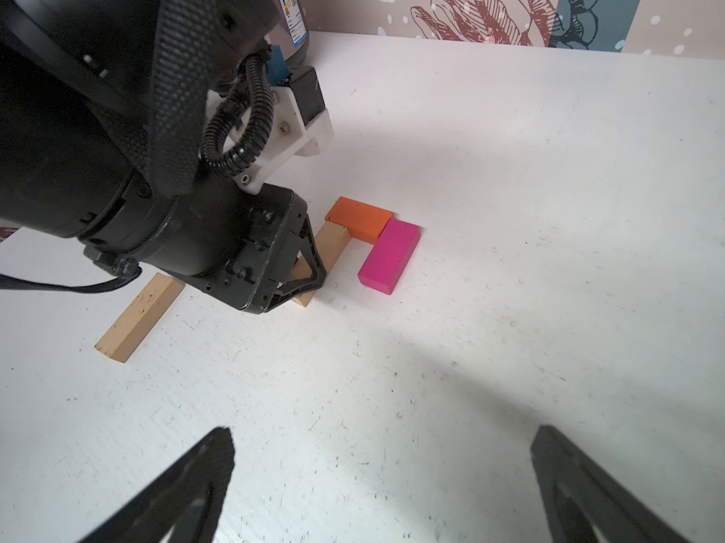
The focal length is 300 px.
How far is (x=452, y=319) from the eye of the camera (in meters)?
0.22

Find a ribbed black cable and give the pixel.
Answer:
(262, 111)

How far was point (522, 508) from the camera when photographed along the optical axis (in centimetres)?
16.0

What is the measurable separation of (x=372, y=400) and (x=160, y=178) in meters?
0.17

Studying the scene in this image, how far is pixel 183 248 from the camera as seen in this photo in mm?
148

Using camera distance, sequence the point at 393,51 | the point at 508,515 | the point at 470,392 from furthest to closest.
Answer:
the point at 393,51 → the point at 470,392 → the point at 508,515

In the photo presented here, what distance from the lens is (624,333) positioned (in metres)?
0.19

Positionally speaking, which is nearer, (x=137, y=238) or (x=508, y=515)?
(x=137, y=238)

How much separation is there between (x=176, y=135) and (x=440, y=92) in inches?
14.50

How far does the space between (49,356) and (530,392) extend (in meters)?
0.41

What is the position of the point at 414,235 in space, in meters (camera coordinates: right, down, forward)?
(0.045, -0.028, 0.255)

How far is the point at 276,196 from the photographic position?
0.17 metres

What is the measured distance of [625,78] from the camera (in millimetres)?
312

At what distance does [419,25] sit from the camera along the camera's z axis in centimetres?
49.2

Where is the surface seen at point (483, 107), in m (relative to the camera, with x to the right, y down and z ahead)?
(0.142, -0.177, 0.344)

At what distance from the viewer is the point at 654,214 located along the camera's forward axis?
22.5 centimetres

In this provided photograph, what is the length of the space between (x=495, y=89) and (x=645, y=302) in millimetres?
280

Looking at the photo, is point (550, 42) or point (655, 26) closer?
point (655, 26)
